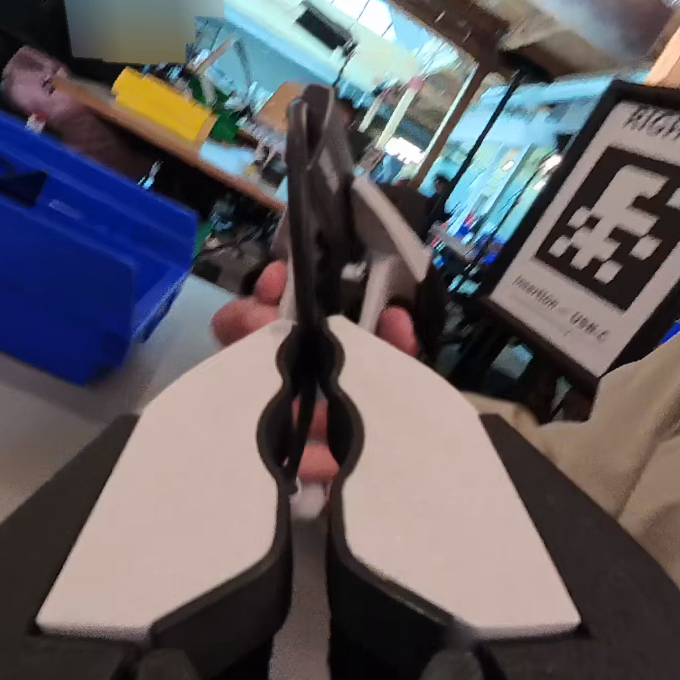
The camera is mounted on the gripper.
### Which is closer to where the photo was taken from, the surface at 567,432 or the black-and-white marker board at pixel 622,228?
surface at 567,432

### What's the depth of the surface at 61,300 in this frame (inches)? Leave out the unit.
13.3

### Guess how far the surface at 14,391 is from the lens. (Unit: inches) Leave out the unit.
13.0

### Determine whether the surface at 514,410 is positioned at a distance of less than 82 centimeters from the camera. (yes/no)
yes

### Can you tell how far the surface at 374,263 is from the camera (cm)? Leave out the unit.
20.8

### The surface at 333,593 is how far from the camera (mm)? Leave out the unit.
76

